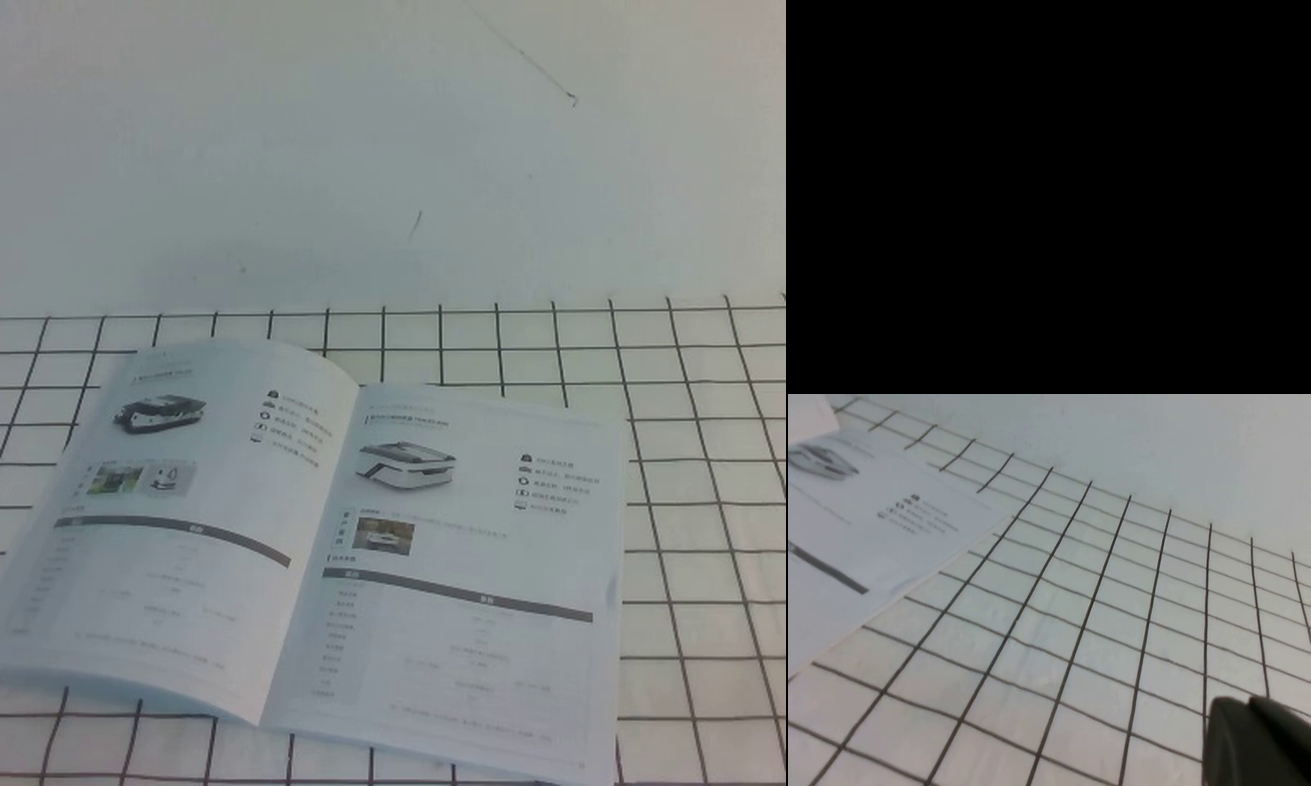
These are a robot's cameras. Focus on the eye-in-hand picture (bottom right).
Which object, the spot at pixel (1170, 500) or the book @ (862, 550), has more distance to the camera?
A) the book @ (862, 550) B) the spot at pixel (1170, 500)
B)
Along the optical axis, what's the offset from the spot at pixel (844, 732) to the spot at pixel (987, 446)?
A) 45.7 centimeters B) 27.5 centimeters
B)
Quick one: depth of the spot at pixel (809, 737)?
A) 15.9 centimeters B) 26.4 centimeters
B)
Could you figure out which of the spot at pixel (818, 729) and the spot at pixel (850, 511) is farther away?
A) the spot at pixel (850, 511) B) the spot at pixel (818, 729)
A)
